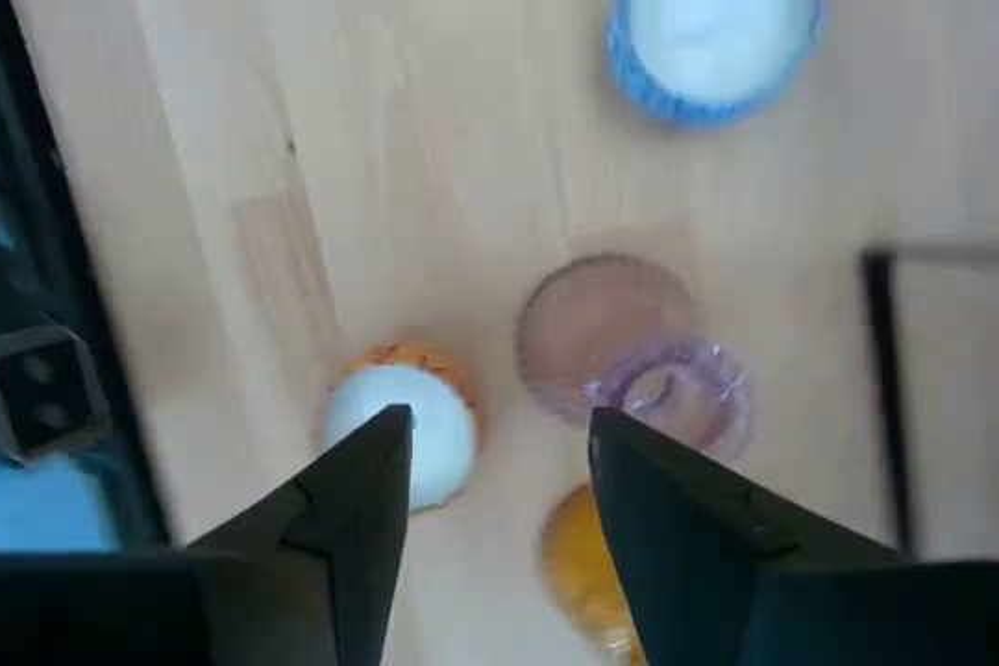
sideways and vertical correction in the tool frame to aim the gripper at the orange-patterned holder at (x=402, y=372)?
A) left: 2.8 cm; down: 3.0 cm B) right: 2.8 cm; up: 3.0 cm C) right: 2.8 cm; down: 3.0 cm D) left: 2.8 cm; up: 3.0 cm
A)
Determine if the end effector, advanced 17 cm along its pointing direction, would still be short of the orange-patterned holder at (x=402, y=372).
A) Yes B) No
B)
